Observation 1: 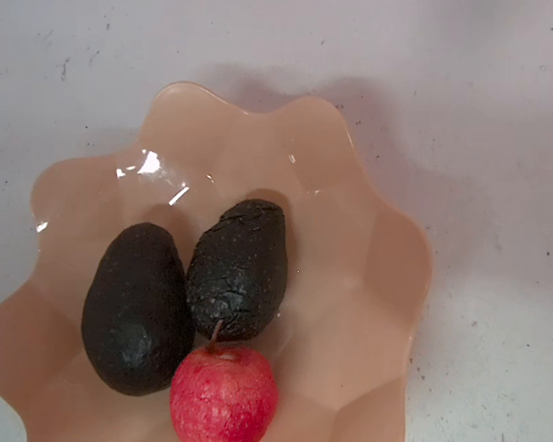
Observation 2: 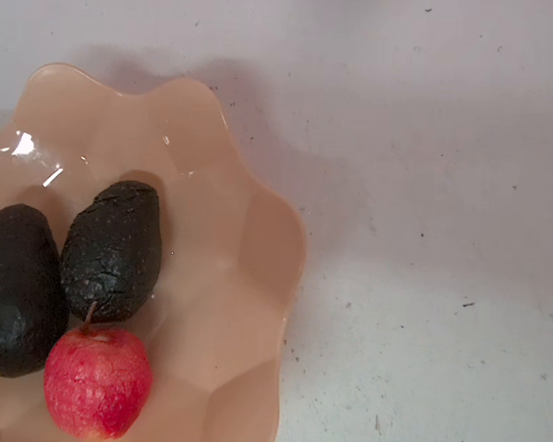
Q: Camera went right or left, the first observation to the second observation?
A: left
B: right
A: B
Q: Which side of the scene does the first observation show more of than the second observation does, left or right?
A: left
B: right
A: A
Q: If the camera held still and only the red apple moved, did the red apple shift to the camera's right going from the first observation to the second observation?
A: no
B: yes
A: A
